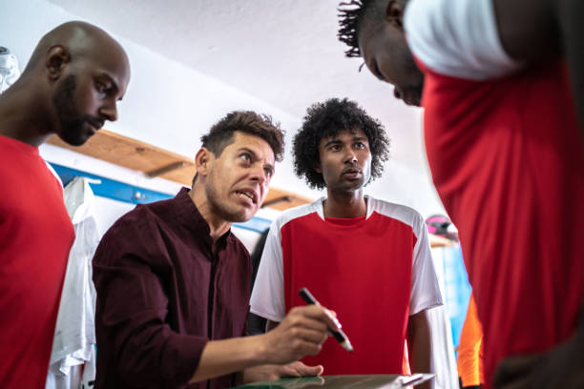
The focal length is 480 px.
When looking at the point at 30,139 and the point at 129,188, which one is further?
the point at 129,188

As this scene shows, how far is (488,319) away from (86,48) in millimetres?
1035

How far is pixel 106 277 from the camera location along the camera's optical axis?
3.61 ft

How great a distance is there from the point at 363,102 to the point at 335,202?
2.00m

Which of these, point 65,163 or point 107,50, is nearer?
point 107,50

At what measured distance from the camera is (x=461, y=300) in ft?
15.3

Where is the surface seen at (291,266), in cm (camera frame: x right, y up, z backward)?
(0, -26, -173)

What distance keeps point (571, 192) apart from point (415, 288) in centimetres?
127

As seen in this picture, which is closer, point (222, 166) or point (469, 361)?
point (222, 166)

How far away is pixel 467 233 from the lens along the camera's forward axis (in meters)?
0.62

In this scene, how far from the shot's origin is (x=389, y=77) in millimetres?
849

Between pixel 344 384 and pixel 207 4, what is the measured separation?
2.19 metres

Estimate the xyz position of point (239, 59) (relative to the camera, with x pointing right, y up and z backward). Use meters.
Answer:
(-0.34, 0.88, -3.12)

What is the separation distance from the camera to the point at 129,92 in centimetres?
280

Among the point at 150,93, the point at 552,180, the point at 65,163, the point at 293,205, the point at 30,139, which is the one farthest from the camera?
the point at 293,205

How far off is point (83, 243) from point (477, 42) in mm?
2088

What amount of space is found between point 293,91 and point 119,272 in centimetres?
264

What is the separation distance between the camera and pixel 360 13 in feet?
3.49

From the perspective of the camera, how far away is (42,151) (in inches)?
92.4

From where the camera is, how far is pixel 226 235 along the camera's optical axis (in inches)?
58.0

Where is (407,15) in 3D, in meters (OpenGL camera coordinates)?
(0.14, 0.22, -0.60)

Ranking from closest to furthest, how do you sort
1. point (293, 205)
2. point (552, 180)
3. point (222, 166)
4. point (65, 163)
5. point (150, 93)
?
point (552, 180), point (222, 166), point (65, 163), point (150, 93), point (293, 205)

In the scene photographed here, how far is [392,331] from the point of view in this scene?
1634 mm
